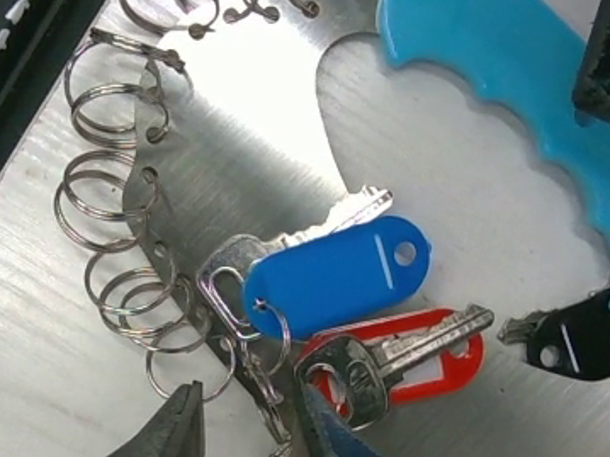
Operator: Does a band rising from the image's bottom edge touch the red tag @ [457, 371] before it touches the blue-tagged key @ [321, 284]?
Robot: yes
Operator: To centre the red tag @ [457, 371] in the photo, should the camera be panned right or left?
Robot: right
